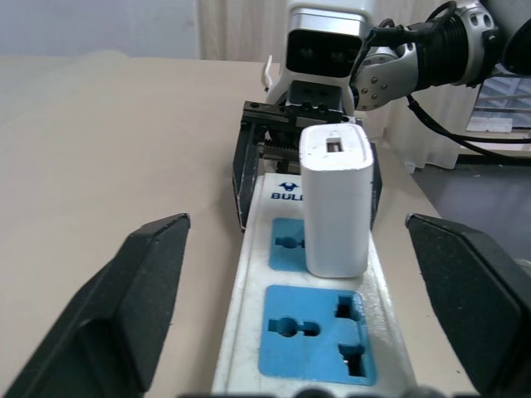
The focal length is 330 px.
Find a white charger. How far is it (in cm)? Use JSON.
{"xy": [334, 199], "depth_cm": 10.2}
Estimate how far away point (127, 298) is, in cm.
6.2
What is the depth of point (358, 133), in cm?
11.3
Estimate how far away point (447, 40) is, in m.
0.256
